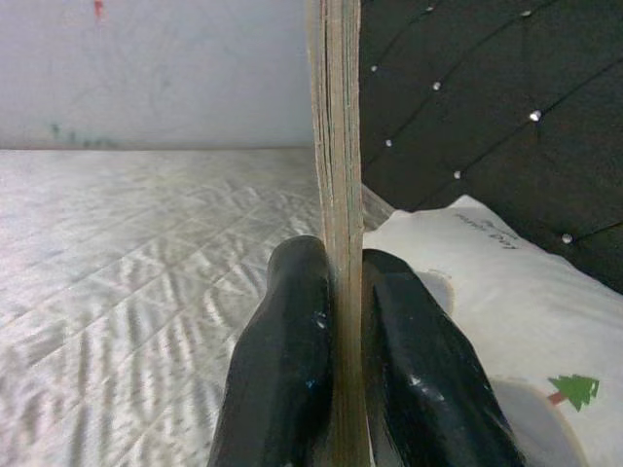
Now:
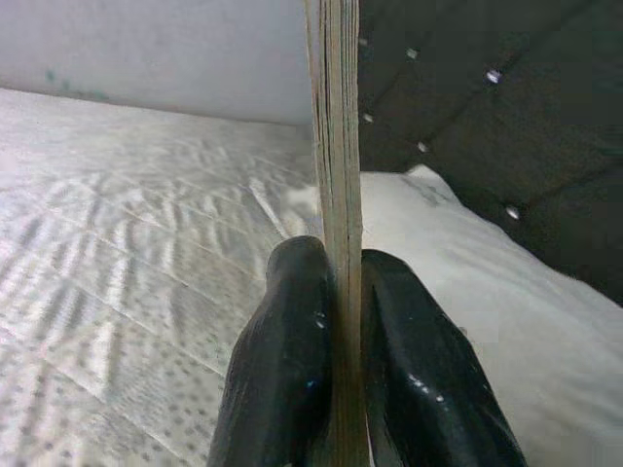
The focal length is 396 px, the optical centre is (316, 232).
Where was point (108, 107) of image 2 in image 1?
[120, 155]
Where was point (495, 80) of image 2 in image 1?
[537, 118]
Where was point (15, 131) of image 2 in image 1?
[49, 203]
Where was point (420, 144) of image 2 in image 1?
[456, 173]
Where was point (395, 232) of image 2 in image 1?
[492, 283]
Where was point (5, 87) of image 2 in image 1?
[8, 147]
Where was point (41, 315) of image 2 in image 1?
[194, 418]
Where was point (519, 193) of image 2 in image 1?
[574, 223]
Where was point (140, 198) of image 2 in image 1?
[208, 263]
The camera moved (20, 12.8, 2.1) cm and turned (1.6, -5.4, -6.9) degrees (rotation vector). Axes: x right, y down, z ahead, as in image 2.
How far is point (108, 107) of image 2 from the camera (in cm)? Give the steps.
Match in image 1: (120, 155)
Lens distortion: small
Without the rotation = (120, 155) rotated by (-1.6, 5.4, 6.9) degrees = (175, 149)
Disparity in x = 175 - 108 = 67 px
Pixels from centre = 175 - 316 = -141 px
Depth = (focal length * move right - pixels from centre * move ahead) / disparity = (396 * 20 - (-141) * 2.1) / 67 = (7920 - (-296.1)) / 67 = 8216.1 / 67 = 122.6 cm
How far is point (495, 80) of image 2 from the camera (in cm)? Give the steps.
Match in image 1: (537, 118)
Lens distortion: small
Without the rotation = (537, 118) rotated by (-1.6, 5.4, 6.9) degrees = (599, 154)
Disparity in x = 599 - 495 = 104 px
Pixels from centre = 599 - 316 = 283 px
Depth = (focal length * move right - pixels from centre * move ahead) / disparity = (396 * 20 - 283 * 2.1) / 104 = (7920 - 594.3) / 104 = 7325.7 / 104 = 70.4 cm
